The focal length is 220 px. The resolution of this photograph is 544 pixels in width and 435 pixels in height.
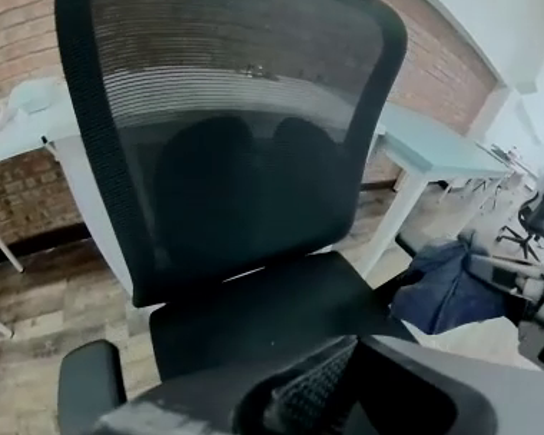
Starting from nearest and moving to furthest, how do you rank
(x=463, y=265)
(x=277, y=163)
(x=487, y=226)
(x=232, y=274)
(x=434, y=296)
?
(x=463, y=265) < (x=434, y=296) < (x=277, y=163) < (x=232, y=274) < (x=487, y=226)

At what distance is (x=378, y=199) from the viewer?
162.2cm

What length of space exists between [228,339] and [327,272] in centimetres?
26.7

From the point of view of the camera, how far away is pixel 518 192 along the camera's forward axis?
2223mm

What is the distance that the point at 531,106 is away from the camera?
1285mm

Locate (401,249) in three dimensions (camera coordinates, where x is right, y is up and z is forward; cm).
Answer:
(83.1, -21.2, 122.0)

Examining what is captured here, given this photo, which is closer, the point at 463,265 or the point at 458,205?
the point at 463,265

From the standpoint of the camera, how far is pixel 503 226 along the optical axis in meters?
1.524

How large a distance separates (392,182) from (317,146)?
1746mm

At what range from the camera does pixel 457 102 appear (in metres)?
1.291

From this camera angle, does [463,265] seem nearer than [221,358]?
Yes

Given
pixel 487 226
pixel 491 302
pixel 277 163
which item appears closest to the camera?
pixel 491 302

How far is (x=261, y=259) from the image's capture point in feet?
1.404

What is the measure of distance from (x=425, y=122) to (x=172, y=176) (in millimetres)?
1284

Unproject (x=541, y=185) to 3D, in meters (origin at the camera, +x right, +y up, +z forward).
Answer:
(2.378, 0.368, 0.954)

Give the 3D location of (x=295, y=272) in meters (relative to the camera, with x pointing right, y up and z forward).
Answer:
(0.051, -0.129, 0.501)

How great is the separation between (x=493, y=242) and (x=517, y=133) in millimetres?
1878

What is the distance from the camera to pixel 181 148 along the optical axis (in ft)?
0.889

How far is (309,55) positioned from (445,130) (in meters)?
1.266

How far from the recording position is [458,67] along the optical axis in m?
1.045

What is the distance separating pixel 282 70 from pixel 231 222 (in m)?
0.228

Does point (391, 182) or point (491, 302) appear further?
point (391, 182)

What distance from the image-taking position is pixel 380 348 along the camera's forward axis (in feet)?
0.259
